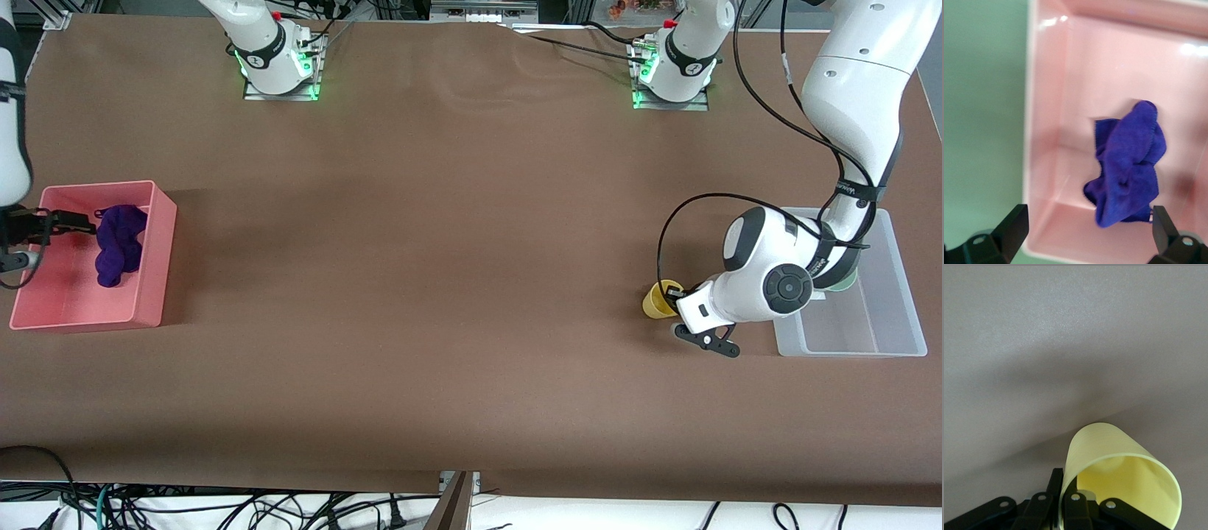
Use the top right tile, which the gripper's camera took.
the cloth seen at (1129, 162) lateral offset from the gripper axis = Right by 4 centimeters
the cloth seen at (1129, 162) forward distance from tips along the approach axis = 12 centimeters
